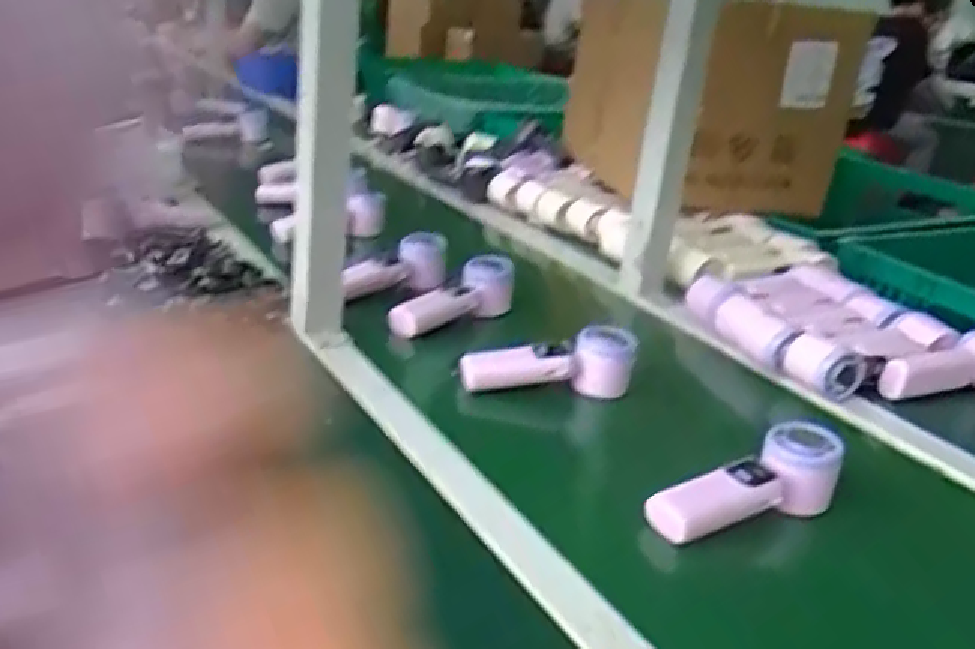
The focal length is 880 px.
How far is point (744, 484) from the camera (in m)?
0.637
